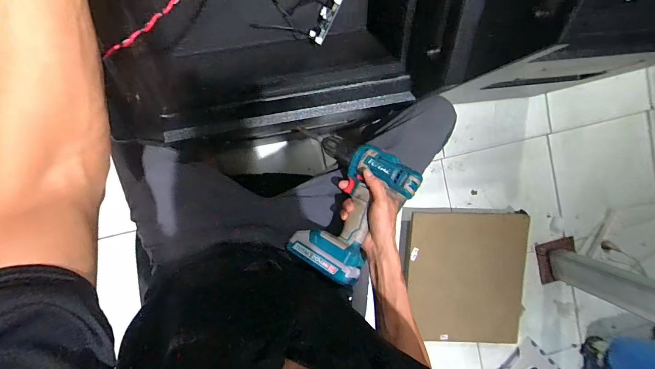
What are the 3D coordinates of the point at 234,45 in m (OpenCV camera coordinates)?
(-0.157, -0.234, 0.562)

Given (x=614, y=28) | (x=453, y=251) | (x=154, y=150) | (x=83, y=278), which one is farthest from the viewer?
(x=453, y=251)

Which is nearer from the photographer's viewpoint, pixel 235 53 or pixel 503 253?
pixel 235 53

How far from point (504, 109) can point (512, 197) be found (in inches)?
12.30

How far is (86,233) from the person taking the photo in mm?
232

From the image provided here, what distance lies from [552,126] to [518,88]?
0.703 ft

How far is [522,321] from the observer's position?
3.824 feet

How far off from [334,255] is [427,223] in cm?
65.0

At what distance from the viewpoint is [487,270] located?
45.29 inches

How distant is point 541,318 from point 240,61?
1.285 metres

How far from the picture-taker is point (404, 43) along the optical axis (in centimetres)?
50.3

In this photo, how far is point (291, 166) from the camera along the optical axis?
3.545 ft

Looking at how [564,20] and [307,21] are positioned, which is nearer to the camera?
[564,20]

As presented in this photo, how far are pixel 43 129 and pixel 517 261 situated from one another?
1.275 m

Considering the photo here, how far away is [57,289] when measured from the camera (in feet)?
0.650

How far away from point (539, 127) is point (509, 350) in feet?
2.590

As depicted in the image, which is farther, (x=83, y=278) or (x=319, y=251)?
(x=319, y=251)

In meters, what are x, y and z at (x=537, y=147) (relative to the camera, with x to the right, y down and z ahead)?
(0.737, -0.129, 1.176)

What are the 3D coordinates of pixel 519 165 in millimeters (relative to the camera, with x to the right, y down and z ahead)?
(679, -67, 1185)

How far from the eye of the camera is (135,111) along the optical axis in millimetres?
455

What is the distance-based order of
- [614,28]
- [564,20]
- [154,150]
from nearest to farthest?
[564,20], [154,150], [614,28]

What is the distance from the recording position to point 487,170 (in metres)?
1.169

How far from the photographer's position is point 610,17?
0.781 metres
